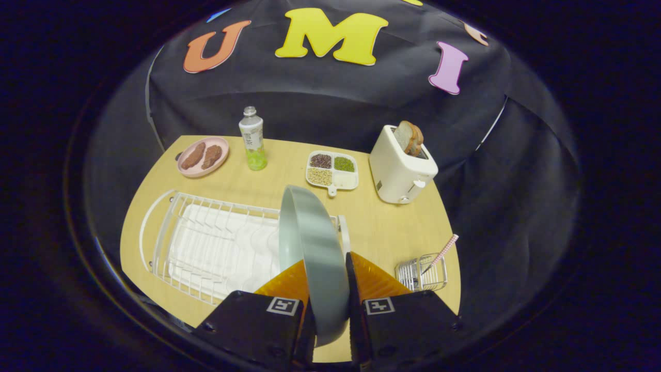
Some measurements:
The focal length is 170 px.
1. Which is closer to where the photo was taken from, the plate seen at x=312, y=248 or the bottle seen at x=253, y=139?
The plate is nearer.
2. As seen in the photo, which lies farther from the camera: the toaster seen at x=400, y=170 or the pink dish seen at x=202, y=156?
The pink dish, it's more distant.
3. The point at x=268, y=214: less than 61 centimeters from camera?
Yes
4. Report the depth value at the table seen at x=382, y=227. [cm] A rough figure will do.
Looks like 44 centimeters.
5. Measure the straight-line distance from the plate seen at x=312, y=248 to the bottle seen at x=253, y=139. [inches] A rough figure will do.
I'd say 16 inches.
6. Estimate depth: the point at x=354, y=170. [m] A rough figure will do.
It's roughly 0.55 meters from the lens.
